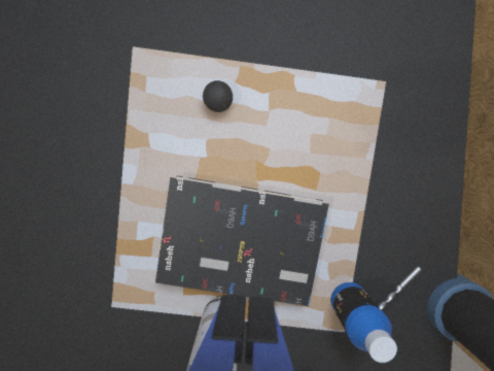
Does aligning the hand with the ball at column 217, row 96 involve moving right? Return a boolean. False
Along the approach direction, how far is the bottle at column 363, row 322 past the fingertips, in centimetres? 23.5cm.
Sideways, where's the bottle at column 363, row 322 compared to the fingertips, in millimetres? Best guess: 129mm to the right.
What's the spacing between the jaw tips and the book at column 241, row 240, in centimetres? About 29.1cm straight-line.
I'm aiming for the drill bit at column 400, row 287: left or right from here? I'd say right.
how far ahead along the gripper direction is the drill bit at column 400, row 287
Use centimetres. Around 32.0cm to go.
